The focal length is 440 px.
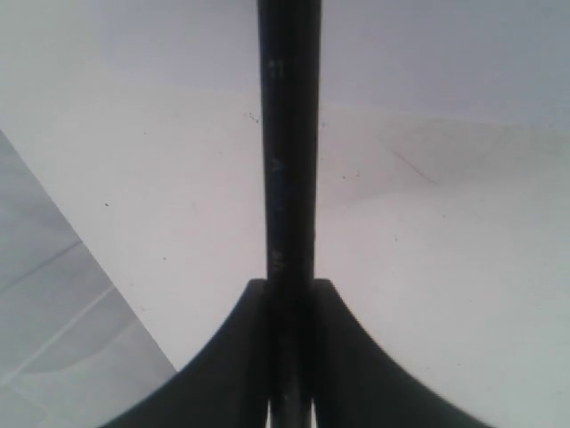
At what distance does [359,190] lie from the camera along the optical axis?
151 millimetres

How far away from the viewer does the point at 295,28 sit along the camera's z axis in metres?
0.076

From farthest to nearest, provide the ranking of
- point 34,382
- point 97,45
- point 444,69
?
point 34,382 → point 97,45 → point 444,69

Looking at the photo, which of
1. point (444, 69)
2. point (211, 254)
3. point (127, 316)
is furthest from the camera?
point (127, 316)

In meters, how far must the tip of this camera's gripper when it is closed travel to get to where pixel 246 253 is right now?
0.091

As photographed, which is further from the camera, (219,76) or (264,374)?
(219,76)

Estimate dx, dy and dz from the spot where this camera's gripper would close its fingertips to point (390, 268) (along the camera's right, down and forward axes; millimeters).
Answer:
(38, -4, 42)

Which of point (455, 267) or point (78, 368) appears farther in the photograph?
point (78, 368)

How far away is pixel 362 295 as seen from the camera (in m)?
0.177

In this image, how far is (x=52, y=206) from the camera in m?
0.353

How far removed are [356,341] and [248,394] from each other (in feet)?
0.080

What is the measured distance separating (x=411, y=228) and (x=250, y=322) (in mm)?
76

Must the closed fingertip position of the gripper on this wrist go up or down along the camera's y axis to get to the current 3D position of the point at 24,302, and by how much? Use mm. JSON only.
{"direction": "down", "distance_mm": 49}

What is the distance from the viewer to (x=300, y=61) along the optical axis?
78 millimetres

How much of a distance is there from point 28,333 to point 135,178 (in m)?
0.187

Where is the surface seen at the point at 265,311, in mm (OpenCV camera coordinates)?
(-4, 26, 99)

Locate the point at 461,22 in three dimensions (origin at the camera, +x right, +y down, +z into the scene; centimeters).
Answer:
(4.4, -4.2, 10.9)

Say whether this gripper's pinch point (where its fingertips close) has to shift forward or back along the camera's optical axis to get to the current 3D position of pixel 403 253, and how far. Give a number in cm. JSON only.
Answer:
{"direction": "forward", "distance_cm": 3.5}

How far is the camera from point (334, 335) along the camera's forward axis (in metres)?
0.086

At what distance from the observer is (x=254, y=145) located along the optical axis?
0.555 ft

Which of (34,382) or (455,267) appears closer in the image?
(455,267)

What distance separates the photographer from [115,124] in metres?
0.216

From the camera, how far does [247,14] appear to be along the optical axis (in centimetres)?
14.3

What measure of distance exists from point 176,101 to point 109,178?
90mm

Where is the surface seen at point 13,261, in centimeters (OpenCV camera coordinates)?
(-20.3, 5.1, 33.3)

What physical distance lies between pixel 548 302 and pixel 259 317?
93 mm

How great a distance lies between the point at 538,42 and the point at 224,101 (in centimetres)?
10.4
